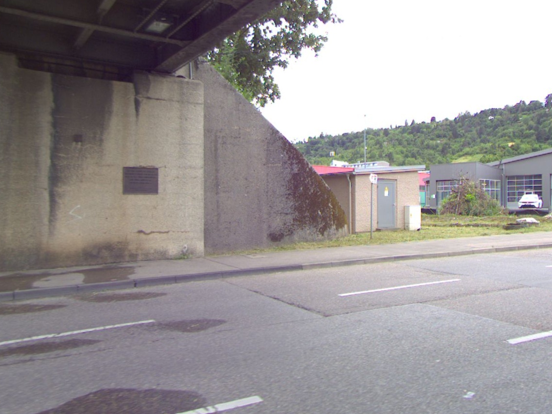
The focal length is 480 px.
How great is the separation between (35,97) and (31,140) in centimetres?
88

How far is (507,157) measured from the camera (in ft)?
204

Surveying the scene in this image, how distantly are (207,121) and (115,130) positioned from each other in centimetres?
292

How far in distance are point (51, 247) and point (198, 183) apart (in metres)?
3.69

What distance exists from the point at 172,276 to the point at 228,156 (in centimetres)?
490

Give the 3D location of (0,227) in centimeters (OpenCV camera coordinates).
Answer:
(-564, 41, 977)

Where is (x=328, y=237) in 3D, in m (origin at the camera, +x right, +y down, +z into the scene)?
(1.67, 0.93, 15.43)

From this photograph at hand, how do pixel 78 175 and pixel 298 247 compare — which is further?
pixel 298 247

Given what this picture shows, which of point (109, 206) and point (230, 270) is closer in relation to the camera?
point (230, 270)

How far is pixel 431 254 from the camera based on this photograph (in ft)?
41.3

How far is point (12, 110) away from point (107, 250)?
3.48 m

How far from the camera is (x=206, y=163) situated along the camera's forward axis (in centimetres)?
1303

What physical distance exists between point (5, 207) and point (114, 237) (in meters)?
2.31

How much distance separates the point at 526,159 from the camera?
60.8m

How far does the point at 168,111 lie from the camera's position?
11.7 metres

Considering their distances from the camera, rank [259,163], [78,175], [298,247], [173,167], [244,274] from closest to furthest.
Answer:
[244,274] → [78,175] → [173,167] → [298,247] → [259,163]

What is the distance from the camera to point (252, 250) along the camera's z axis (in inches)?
476

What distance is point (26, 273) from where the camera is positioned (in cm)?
868

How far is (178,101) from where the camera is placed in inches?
464

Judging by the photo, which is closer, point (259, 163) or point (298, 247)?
point (298, 247)

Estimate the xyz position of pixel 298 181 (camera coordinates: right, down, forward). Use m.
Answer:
(0.70, -0.78, 15.03)

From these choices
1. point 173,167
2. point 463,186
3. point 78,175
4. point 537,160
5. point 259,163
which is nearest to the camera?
point 78,175

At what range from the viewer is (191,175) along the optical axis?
12.0 meters
